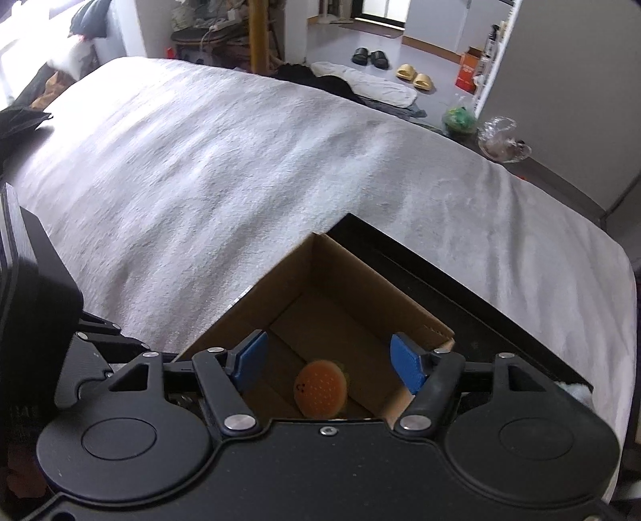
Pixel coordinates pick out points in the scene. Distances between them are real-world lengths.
Query: What's the distance between the spot at column 283, row 43 and the spot at column 209, row 175?
Result: ~1.383 m
Query: How far is the spot at column 137, row 307 from where the picture was taken?
Result: ~0.301 m
Query: Quick check: how far is the spot at column 444, row 215 from the spot at column 354, row 410?
Result: ~0.293 m
Query: i need the depth for the spot at column 444, row 215
Result: ~0.406 m
Query: Compute the depth of the spot at column 354, row 410 in camera coordinates.
Result: ~0.254 m
Query: how far away is the spot at column 498, row 372 from the spot at column 137, row 307
Result: ~0.359 m
Query: please estimate depth for the spot at column 283, row 43
Result: ~1.289 m
